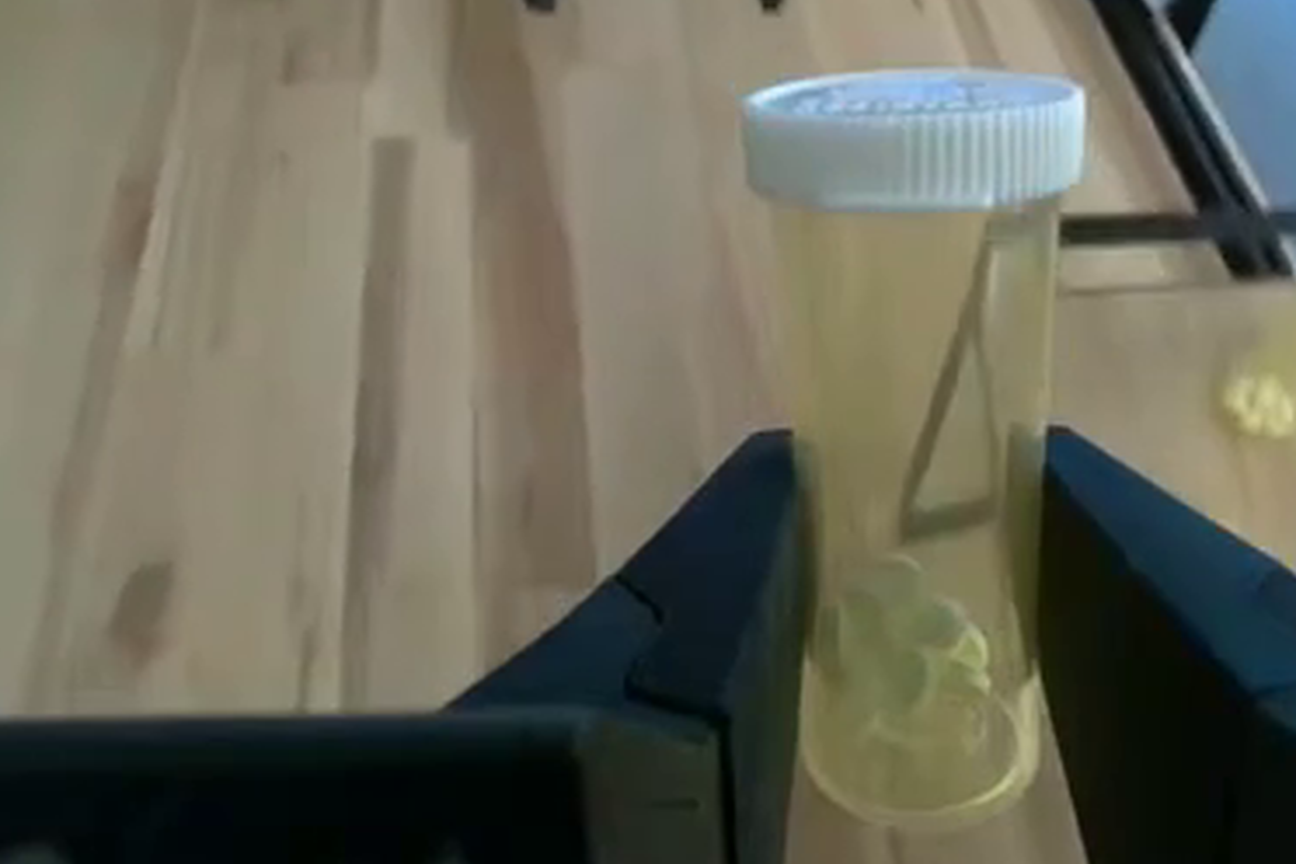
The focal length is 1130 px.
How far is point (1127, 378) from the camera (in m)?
0.33
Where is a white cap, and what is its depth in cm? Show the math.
Pixel: (918, 141)
Endpoints: (747, 141), (1081, 141)
Apparent size = 1081 − 747 = 334 px
Physical size ≈ 2.6 cm
Depth = focal length × physical size / apparent size = 1130 × 2.6 / 334 = 8.8 cm
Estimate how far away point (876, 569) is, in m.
0.10
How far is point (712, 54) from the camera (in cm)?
59.9
